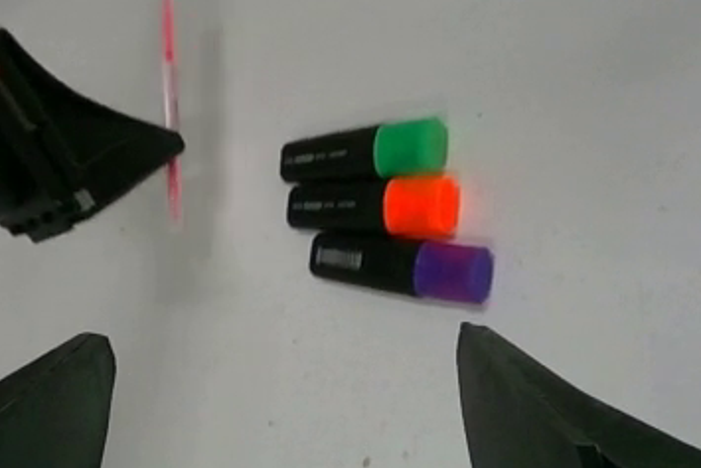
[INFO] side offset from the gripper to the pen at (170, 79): Left: 3.5 inches
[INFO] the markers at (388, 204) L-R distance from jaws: Right: 1.7 inches
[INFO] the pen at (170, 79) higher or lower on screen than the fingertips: Higher
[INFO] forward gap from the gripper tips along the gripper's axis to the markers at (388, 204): 6.8 inches
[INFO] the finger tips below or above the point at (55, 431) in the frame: Above
